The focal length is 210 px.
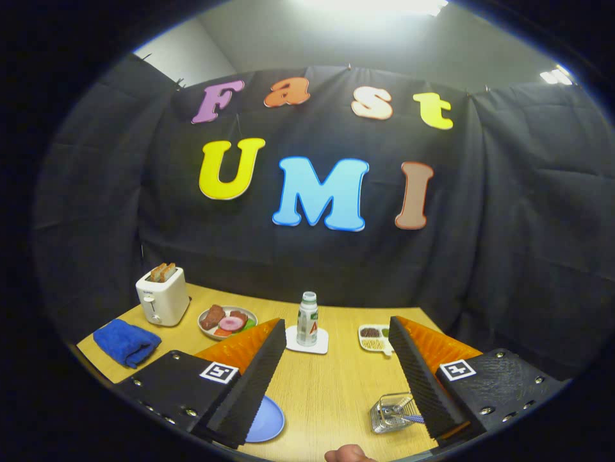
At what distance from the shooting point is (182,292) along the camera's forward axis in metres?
0.640

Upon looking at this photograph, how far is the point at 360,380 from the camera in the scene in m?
0.376

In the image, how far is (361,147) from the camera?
74.6 centimetres

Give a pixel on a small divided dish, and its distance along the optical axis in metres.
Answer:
(374, 337), 0.561 metres

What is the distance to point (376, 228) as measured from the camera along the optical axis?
2.510 feet

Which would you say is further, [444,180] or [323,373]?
[444,180]

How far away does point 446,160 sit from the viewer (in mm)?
709

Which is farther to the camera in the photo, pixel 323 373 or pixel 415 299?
pixel 415 299

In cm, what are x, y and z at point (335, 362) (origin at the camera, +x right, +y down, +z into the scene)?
(6.0, 40.4, 45.6)

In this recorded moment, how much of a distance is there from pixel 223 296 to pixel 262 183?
57.2cm

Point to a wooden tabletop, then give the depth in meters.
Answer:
(334, 391), 0.337 meters

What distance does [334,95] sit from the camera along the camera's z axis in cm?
73.6

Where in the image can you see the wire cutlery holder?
[391,412]

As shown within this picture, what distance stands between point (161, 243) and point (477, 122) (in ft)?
5.633

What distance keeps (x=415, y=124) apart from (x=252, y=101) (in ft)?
2.429

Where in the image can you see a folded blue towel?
(126, 342)

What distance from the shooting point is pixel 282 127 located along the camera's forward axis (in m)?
0.770

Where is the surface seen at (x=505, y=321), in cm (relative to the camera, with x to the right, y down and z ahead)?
(71.4, 38.4, 44.0)

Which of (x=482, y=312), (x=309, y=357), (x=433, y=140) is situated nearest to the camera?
(x=309, y=357)

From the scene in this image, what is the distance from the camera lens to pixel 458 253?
2.255 ft

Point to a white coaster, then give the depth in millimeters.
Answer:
[321, 344], 540 millimeters

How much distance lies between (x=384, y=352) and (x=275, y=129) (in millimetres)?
1001

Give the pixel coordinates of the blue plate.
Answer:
(268, 420)
